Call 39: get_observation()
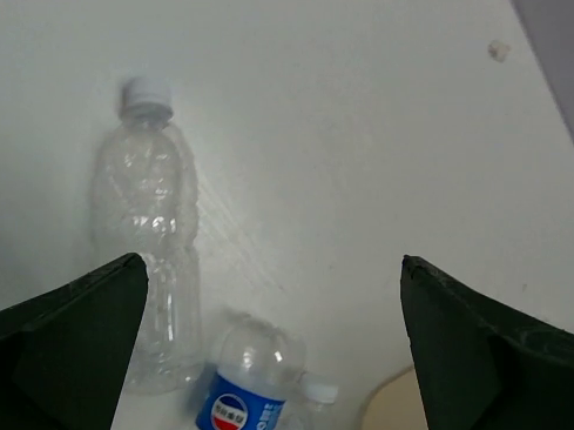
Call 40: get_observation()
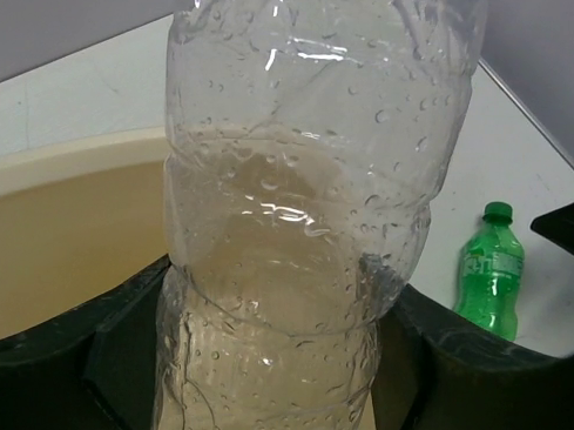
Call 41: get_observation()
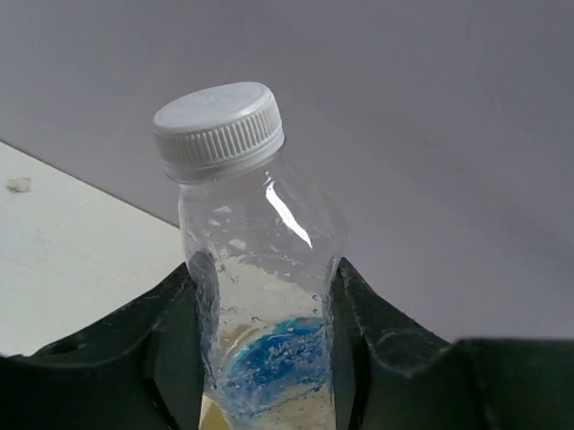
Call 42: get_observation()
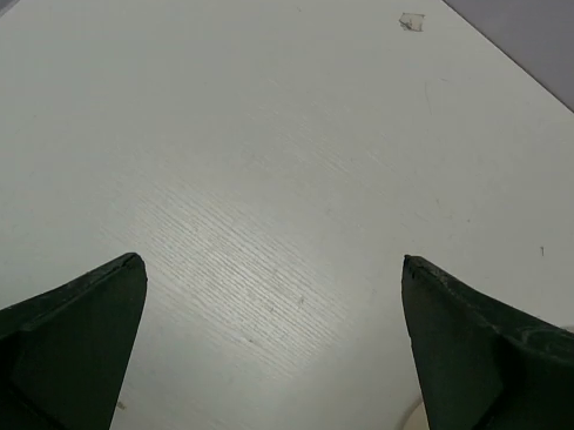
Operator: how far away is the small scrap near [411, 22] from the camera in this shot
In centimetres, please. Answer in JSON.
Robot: {"answer_cm": 46.5}
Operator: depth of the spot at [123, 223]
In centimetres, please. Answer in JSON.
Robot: {"answer_cm": 34.4}
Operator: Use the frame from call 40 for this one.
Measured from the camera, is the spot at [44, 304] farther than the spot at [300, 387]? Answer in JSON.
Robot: {"answer": true}
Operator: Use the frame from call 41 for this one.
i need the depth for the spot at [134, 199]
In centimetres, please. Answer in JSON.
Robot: {"answer_cm": 66.7}
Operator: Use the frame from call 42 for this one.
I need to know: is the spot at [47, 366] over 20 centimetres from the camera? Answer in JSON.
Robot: {"answer": false}
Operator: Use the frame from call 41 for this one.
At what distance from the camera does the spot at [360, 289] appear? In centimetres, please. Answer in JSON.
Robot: {"answer_cm": 11.0}
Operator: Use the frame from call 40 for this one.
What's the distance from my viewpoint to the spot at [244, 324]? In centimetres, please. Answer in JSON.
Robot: {"answer_cm": 10.9}
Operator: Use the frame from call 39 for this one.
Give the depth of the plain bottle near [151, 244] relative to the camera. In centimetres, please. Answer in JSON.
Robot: {"answer_cm": 34.5}
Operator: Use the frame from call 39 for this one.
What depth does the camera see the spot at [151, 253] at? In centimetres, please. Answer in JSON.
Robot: {"answer_cm": 34.5}
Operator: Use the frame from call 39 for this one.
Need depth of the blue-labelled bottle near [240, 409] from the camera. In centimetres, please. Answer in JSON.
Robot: {"answer_cm": 32.0}
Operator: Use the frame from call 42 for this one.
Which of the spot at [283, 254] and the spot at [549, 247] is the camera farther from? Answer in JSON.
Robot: {"answer": "spot at [549, 247]"}
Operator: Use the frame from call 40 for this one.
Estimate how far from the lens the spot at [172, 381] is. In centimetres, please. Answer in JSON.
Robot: {"answer_cm": 11.4}
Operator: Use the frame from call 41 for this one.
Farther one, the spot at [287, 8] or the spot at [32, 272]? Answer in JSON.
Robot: {"answer": "spot at [32, 272]"}
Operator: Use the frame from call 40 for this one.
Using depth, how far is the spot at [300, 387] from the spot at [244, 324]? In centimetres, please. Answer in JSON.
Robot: {"answer_cm": 2.0}
